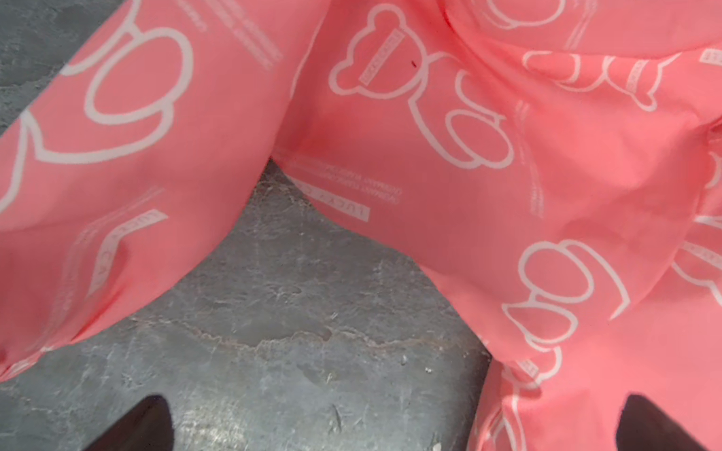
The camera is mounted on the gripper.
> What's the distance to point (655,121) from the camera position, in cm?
Roughly 17.2 cm from the viewpoint.
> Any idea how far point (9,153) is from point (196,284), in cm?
About 10.5 cm.
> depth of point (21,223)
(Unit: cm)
The depth is 10.6 cm.
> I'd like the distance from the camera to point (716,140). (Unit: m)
The depth is 0.174 m.
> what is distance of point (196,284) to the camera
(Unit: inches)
Roughly 7.9 in.
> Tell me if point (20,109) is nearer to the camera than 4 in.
No.
